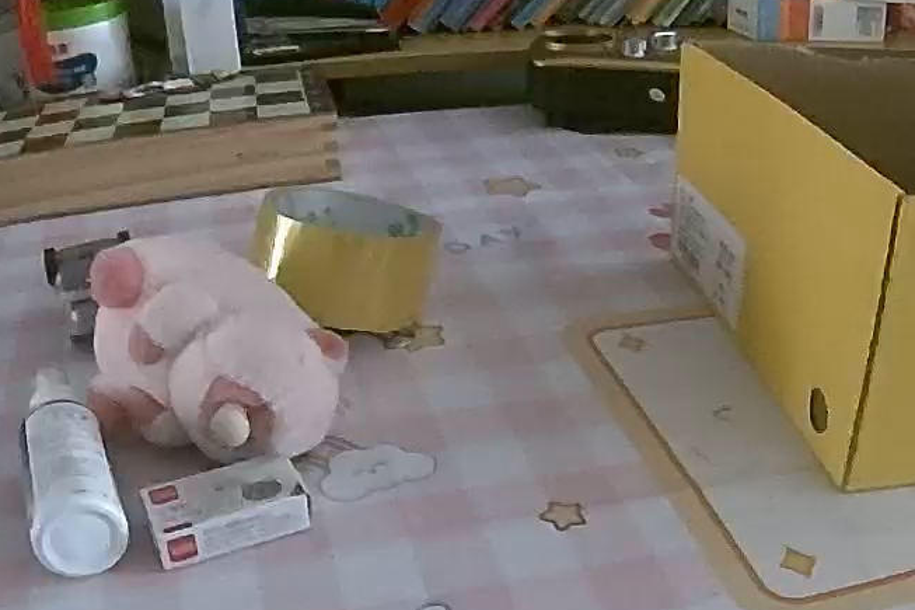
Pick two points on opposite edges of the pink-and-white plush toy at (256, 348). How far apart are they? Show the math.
True span ≈ 9.6 cm
Edge pixels: (96, 347), (347, 350)
Span in the image = sqrt((347 - 96)^2 + (350 - 347)^2) = 251 px
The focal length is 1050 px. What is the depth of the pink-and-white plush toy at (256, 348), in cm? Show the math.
Distance = focal length * true span / span in the image = 1050 * 9.6 / 251 = 40.2 cm
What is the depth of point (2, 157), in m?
0.630
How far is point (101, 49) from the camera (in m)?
0.797
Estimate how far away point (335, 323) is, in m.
0.453
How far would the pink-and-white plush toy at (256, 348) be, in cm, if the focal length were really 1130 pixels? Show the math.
Distance = focal length * true span / span in the image = 1130 * 9.6 / 251 = 43.2 cm
